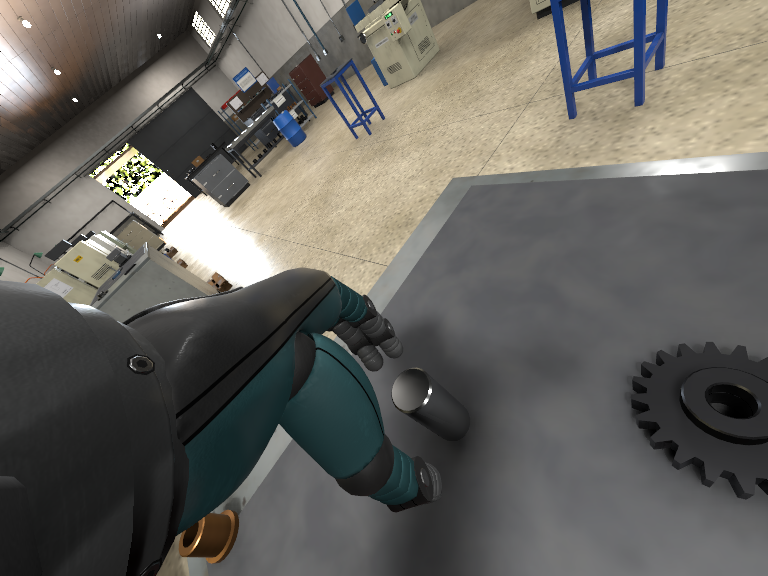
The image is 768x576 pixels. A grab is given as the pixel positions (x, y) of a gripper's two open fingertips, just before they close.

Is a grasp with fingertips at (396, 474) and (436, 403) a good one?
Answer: No

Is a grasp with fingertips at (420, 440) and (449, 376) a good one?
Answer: Yes

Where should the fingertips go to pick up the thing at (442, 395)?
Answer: [[410, 437], [451, 374]]

